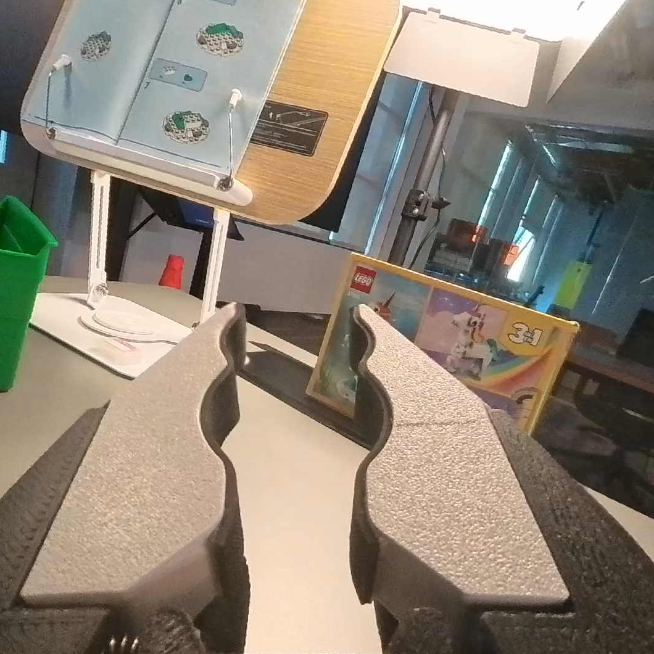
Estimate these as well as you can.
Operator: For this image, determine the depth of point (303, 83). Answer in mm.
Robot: About 429 millimetres
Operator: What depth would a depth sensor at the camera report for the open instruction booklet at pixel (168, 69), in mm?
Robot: About 455 millimetres
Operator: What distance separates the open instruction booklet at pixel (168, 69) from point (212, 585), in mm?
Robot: About 486 millimetres
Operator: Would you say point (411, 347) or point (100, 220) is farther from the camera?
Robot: Point (100, 220)
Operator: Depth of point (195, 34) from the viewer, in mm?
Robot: About 455 millimetres
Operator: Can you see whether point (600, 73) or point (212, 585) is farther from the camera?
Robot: Point (600, 73)
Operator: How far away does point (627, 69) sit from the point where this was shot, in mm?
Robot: About 4203 millimetres
